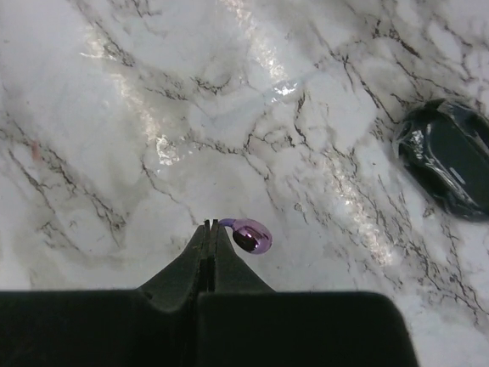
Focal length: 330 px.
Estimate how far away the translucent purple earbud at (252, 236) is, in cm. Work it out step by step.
Real span: about 1.9 cm
Endpoints: (234, 219), (266, 250)
Span in pixels = sqrt((266 - 234)^2 + (250 - 219)^2) = 45 px
Distance from the camera = focal length * real span / span in pixels = 330 * 1.9 / 45 = 13.9 cm
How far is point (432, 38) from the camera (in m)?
0.163
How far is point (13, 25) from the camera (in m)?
0.189
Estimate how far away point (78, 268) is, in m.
0.213
